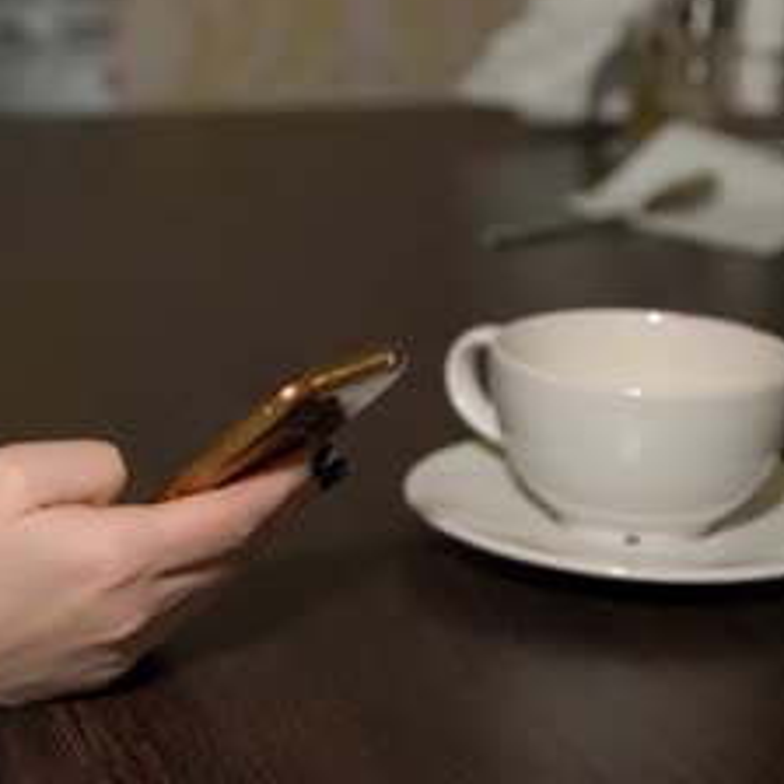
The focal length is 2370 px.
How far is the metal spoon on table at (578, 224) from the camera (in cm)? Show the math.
Edges: (489, 248), (718, 183)
Real size ≈ 13.9 cm
Size in pixels = √((718 − 489)² + (248 − 183)²) = 238 px
Distance = focal length × real size ÷ size in pixels = 2370 × 13.9 ÷ 238 = 138.4 cm
